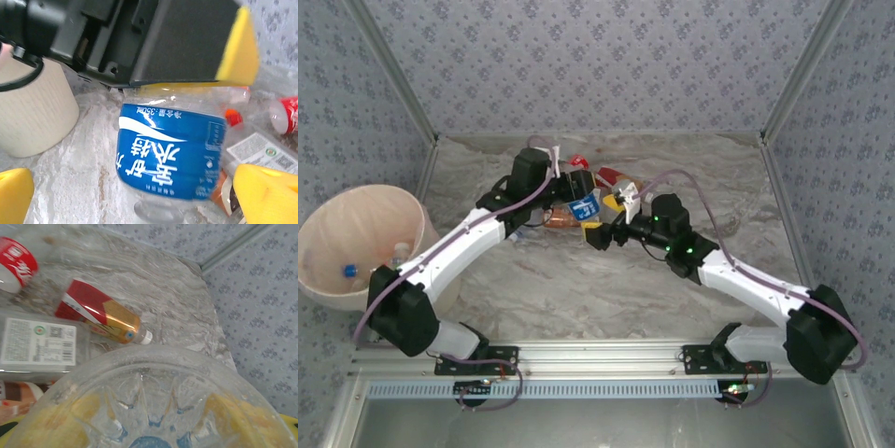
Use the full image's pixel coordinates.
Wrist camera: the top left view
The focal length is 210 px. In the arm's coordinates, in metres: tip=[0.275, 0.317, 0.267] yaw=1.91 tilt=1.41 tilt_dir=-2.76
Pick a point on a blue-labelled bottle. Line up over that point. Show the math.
Blue-labelled bottle: at (172, 154)
Going straight down, the gripper lands at: (140, 193)
Error right in the image ≈ 0.020 m
Error up in the image ≈ 0.012 m
Image right, in the arm's axes = (cos(yaw), sin(yaw)) = (cos(1.91), sin(1.91)) = (-0.333, 0.943)
Image up, in the arm's axes = (-sin(yaw), cos(yaw)) = (-0.943, -0.333)
Move = error right × image right + error up × image up = 0.020 × (-0.333, 0.943) + 0.012 × (-0.943, -0.333) = (-0.018, 0.015) m
New position = tip + move = (0.275, 0.317) + (-0.018, 0.015) = (0.257, 0.332) m
Length of the move = √((-0.018)² + 0.015²) = 0.023 m
Lined up before moving (within 0.02 m)? 0.023 ≥ 0.02, so no
